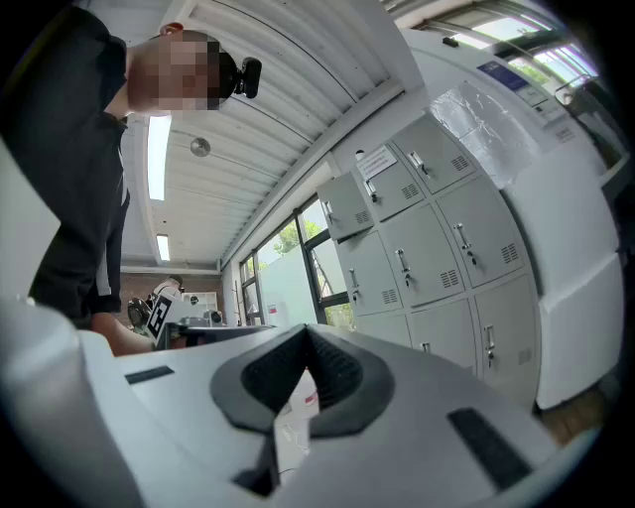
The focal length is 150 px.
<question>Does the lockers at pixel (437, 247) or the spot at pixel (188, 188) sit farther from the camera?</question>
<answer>The spot at pixel (188, 188)</answer>
